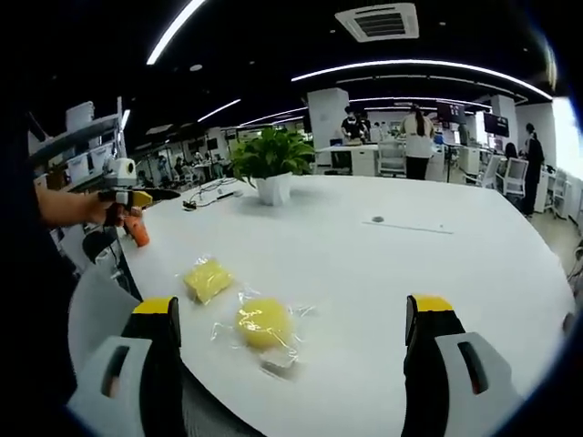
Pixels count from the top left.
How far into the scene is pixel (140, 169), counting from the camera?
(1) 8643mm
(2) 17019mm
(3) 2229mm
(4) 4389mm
4
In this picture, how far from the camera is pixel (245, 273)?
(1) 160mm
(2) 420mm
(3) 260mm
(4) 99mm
2
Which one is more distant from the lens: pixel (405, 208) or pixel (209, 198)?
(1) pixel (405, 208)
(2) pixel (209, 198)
2
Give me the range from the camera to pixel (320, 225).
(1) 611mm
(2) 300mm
1
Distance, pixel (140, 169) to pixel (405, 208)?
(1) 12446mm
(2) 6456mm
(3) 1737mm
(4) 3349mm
2
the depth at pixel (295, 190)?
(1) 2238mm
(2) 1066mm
2
